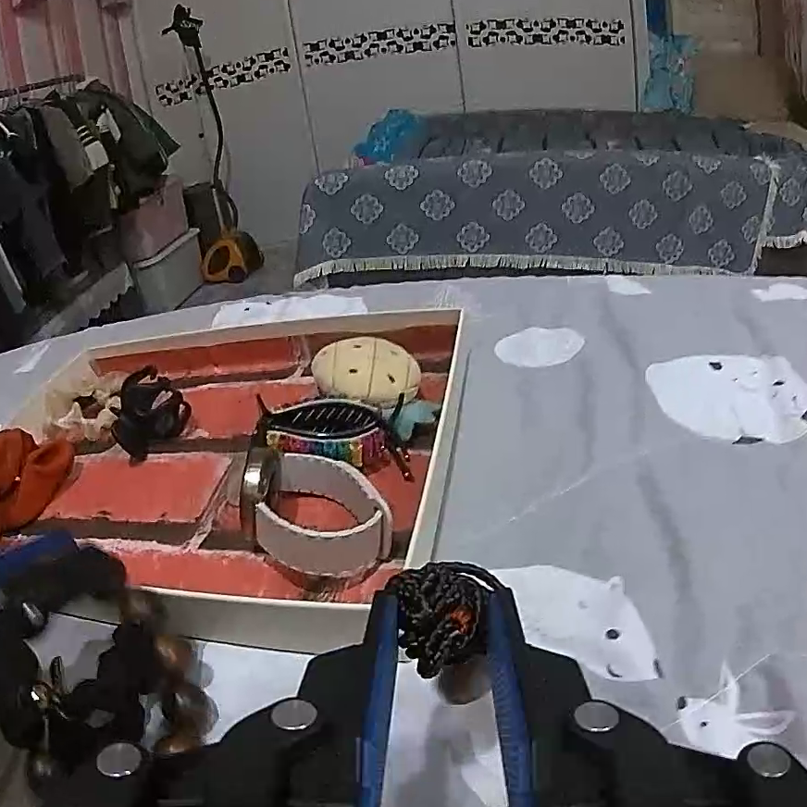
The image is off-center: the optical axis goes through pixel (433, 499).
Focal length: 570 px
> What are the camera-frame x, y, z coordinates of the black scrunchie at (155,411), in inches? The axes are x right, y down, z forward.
(-6.8, -1.4, 12.8)
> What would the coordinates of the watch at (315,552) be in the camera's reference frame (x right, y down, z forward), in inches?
(-1.9, 1.3, 8.8)
